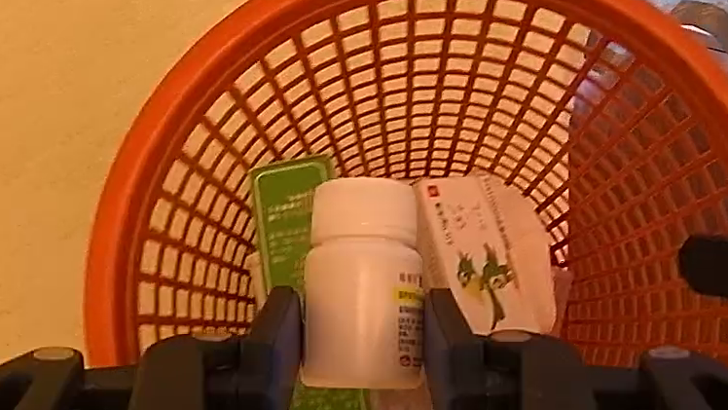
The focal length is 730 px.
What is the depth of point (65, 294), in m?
0.349
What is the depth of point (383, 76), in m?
0.261
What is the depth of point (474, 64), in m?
0.260
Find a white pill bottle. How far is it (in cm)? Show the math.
Location: (365, 266)
Endpoints: (361, 387), (364, 177)
Apparent size = √((364 - 361)² + (387 - 177)²) = 210 px
Real size ≈ 4.5 cm
Distance = focal length · real size / apparent size = 730 · 4.5 / 210 = 15.6 cm
